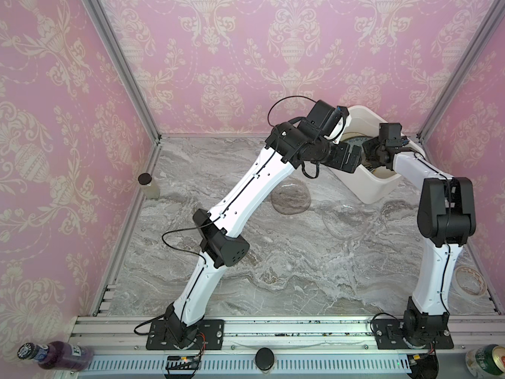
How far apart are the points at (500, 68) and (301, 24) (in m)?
0.629
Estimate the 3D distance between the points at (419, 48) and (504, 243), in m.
0.675
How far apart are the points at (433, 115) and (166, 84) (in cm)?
108.5
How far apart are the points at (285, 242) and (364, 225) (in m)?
0.281
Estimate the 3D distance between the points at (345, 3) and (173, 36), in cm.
56.4
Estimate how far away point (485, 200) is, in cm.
91.5
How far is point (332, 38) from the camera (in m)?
0.940
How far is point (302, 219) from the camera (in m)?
0.980
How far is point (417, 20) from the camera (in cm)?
88.3
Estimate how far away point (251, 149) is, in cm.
119.1
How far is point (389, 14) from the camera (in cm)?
87.4
